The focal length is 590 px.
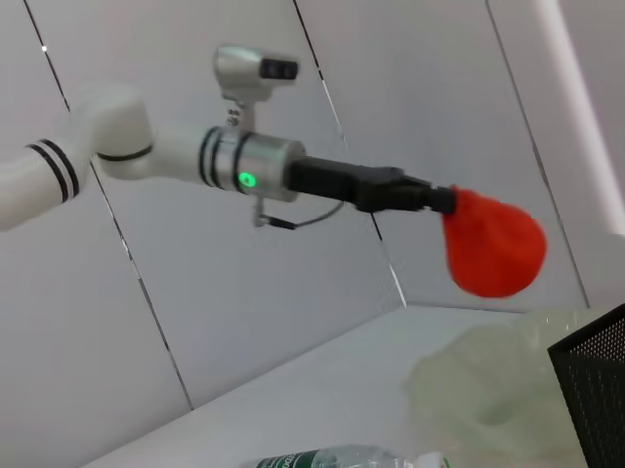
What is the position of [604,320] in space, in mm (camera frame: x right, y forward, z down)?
(188, 392, 56)

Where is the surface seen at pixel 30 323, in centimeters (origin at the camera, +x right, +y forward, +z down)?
(-40.3, 83.5, 12.3)

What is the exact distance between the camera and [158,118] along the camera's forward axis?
0.92 metres

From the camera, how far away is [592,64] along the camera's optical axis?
0.57 meters

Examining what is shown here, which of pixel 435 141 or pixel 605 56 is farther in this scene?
pixel 435 141

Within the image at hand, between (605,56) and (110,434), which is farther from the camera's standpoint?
(110,434)

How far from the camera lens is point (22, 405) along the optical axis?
0.83 meters

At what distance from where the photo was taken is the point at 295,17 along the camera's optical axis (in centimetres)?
101.0

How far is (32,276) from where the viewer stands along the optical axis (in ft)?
2.75

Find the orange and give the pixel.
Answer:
[492,244]

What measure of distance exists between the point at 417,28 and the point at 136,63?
0.43 meters

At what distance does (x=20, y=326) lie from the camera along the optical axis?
2.721 feet

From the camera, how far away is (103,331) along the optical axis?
87.2 cm

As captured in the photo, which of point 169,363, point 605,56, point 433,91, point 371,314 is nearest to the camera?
point 605,56

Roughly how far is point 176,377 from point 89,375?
0.407 ft

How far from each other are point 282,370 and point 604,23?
0.65 metres

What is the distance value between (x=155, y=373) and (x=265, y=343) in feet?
0.58

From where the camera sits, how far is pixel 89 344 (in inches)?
34.01
